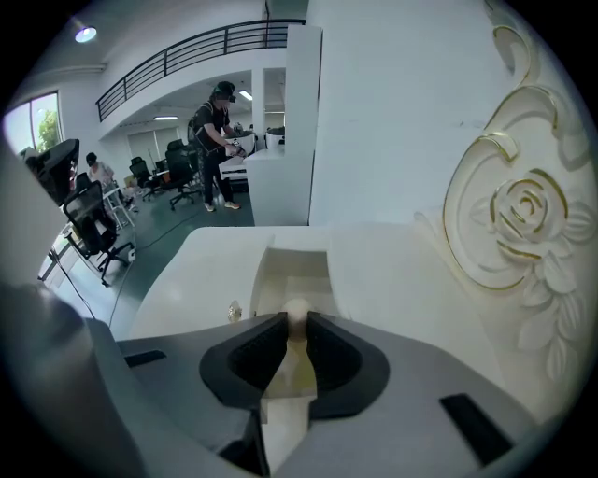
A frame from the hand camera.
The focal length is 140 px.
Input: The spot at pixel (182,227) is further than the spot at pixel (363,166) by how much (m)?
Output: Approximately 1.34m
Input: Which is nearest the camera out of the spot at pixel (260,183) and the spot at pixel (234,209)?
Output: The spot at pixel (260,183)
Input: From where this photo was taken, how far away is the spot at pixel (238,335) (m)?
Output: Approximately 0.06m
